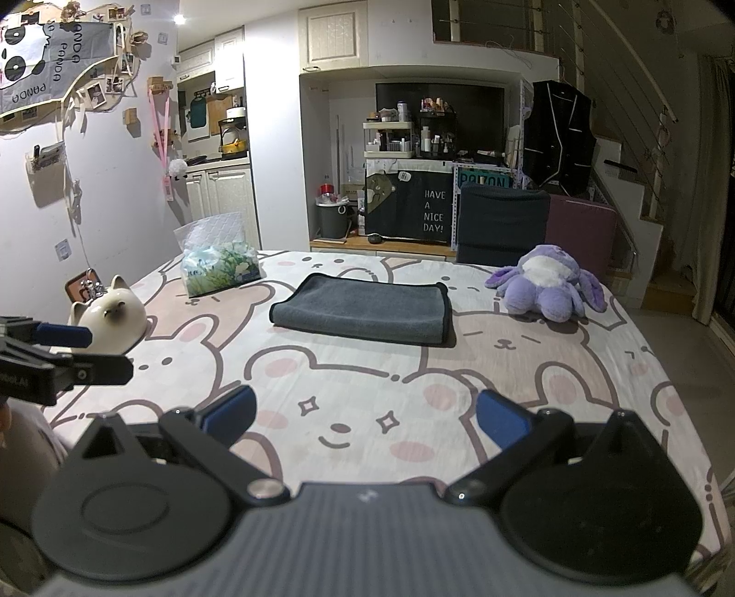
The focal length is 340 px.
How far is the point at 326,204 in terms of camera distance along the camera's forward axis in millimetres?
2345

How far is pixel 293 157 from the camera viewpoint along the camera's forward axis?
2155 mm

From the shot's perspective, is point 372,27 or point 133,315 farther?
point 372,27

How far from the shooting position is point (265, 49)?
1764 mm

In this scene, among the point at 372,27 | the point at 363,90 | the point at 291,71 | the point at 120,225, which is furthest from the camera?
the point at 363,90

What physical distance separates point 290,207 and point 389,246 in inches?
30.56

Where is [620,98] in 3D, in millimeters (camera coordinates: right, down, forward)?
(1629, -1373, 1393)

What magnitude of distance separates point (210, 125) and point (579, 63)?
9.934 ft

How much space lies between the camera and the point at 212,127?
259.0 cm

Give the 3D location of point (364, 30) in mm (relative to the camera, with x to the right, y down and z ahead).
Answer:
(-15, -1751, 1583)

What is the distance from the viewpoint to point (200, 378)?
1.497 feet

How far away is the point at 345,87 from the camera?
2.215m

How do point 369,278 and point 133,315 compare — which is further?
point 369,278

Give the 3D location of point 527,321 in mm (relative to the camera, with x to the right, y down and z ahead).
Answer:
(289, 16, 566)

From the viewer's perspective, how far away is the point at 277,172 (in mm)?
2238

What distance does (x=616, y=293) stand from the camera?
200.3 cm

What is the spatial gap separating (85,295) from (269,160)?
203.0cm

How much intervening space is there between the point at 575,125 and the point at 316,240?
1.967 metres

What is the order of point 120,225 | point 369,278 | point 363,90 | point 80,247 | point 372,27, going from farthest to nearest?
1. point 363,90
2. point 372,27
3. point 120,225
4. point 80,247
5. point 369,278

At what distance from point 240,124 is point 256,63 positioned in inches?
23.26

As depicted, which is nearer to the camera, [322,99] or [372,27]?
[372,27]

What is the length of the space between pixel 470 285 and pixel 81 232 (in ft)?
3.779

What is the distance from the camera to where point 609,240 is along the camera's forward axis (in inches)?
65.34
